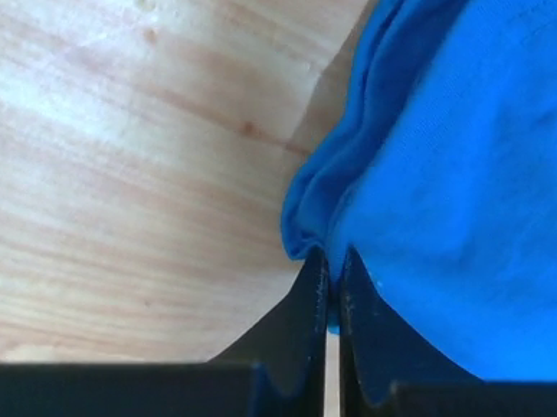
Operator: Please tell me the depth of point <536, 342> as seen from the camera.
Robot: It's 16.7 cm away.
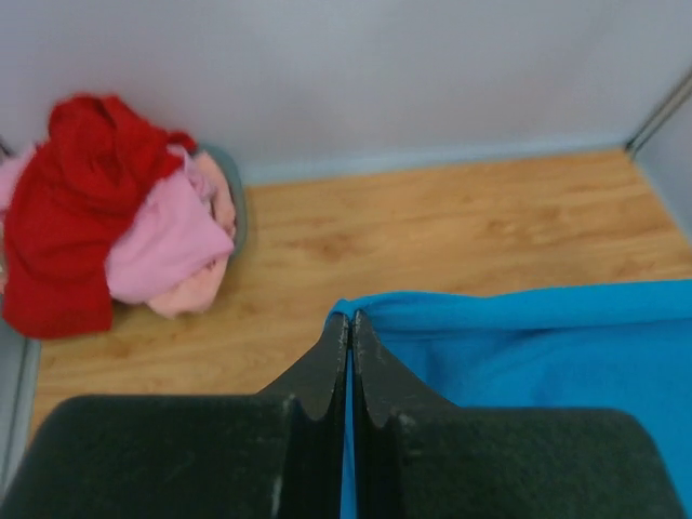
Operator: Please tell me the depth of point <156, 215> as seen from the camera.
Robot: It's 54.2 cm away.
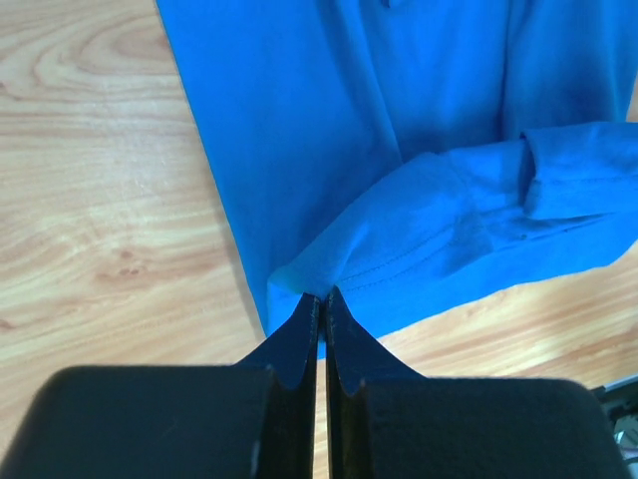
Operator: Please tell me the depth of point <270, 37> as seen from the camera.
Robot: It's 17.7 cm away.
